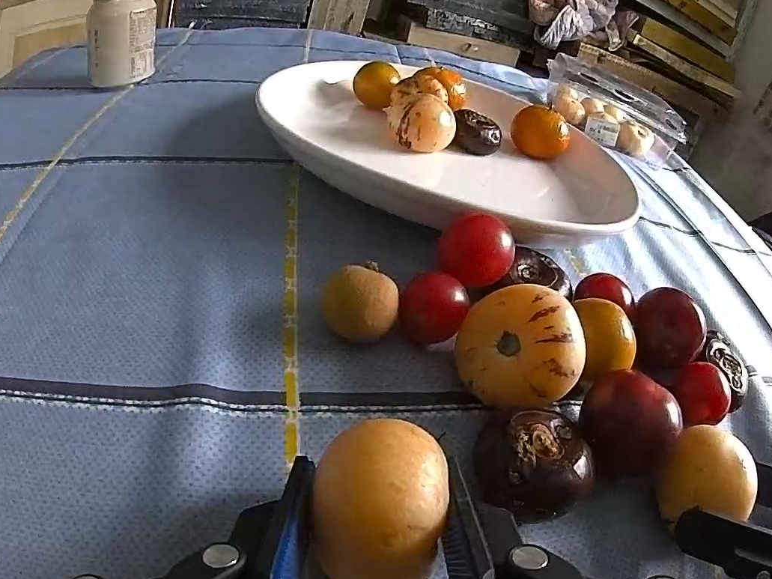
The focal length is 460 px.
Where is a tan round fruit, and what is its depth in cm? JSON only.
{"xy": [380, 511], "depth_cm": 9.0}
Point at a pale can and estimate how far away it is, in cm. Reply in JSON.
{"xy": [119, 38], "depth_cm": 27.2}
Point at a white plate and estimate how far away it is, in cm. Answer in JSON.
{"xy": [449, 203], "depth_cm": 18.2}
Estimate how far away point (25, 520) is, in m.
0.101
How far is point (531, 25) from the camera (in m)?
1.071
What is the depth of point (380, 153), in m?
0.268
